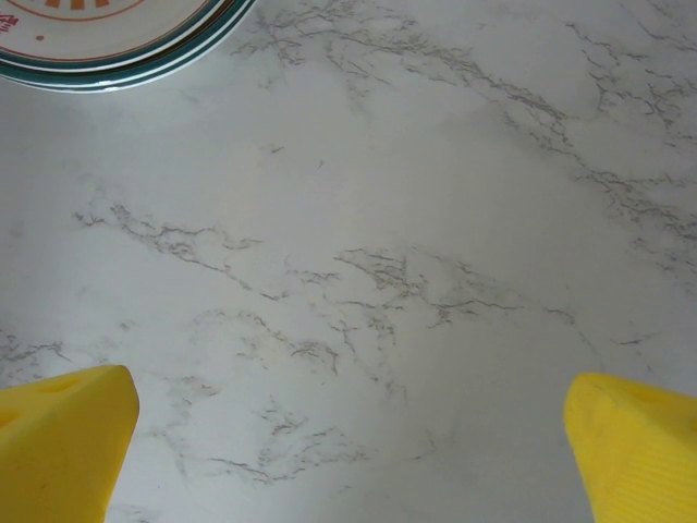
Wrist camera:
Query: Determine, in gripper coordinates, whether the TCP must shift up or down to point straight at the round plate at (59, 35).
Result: Up.
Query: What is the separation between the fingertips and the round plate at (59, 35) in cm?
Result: 23.2 cm.
